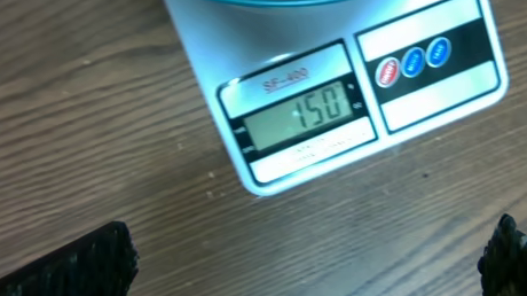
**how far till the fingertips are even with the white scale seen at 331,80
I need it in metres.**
Around 0.10 metres

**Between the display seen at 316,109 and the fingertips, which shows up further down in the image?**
The fingertips

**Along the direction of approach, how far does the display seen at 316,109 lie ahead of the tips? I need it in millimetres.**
Around 101 millimetres

